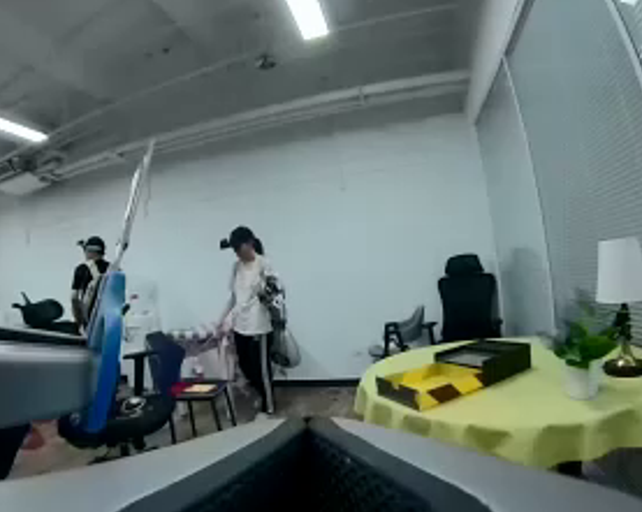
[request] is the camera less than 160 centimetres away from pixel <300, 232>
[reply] Nope
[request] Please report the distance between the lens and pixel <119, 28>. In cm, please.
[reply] About 289 centimetres
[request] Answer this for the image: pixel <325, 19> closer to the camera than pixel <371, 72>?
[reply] Yep
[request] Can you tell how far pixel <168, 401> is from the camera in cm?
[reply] About 193 centimetres
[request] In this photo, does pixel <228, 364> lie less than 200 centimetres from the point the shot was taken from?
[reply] Nope
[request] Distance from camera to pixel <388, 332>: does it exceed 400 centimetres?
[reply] Nope
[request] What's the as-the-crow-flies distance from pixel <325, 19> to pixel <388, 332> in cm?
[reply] About 254 centimetres
